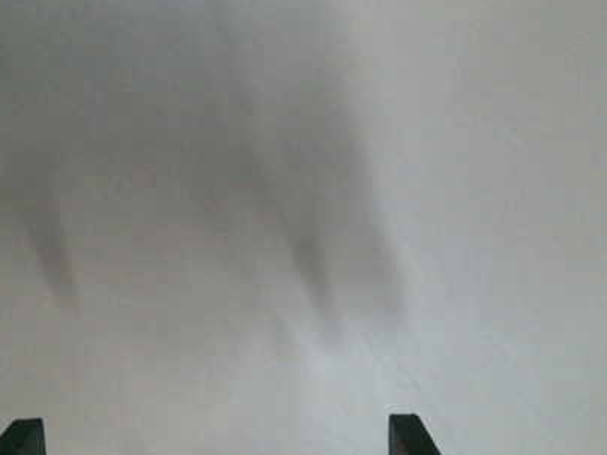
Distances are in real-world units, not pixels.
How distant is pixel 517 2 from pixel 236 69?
0.101 meters

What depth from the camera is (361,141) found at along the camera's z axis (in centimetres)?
20.9

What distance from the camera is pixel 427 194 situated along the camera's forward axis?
0.212m

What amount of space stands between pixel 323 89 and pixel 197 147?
0.049m

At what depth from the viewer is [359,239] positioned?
0.213m

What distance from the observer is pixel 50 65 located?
20.0cm

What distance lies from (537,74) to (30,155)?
0.601 ft

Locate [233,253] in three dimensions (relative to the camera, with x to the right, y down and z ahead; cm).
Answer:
(-2.6, 0.9, 21.1)

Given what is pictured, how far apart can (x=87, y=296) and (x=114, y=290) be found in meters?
0.010

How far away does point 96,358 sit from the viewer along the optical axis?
21.3cm

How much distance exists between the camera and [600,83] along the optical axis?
21.1cm

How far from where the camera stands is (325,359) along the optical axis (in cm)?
21.7

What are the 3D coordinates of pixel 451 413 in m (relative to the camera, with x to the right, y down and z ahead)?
(0.055, 0.069, 0.222)

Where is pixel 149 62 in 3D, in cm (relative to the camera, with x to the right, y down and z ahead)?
(-5.5, -5.9, 20.2)

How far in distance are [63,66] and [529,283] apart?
185 mm

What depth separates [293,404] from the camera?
0.219m

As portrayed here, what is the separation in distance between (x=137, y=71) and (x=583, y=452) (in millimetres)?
216

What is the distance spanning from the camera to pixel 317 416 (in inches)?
8.64
